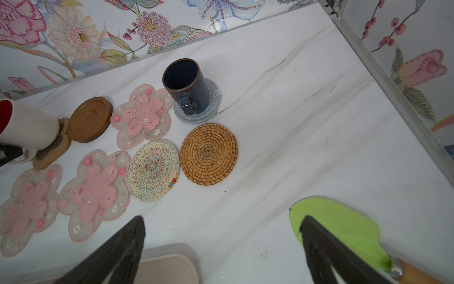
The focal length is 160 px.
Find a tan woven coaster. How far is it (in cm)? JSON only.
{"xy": [208, 152], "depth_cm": 28.5}
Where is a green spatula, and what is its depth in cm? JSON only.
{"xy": [357, 231], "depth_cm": 19.5}
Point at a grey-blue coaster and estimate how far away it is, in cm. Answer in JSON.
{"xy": [205, 115], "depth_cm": 31.1}
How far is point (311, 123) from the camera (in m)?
0.270
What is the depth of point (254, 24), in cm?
39.4
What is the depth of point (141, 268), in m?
0.235
